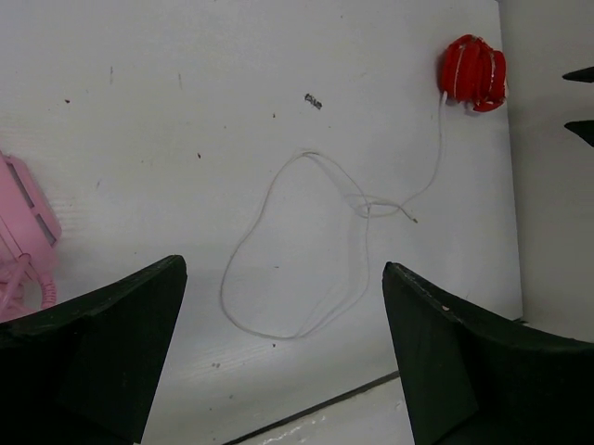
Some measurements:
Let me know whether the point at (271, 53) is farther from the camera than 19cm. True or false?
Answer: True.
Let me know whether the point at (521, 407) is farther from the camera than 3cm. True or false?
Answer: True.
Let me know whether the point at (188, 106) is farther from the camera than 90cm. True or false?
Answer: False.
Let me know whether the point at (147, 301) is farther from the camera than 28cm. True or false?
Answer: False.
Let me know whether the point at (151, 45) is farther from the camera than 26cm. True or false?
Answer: True.
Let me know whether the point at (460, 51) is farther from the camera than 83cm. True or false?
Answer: False.
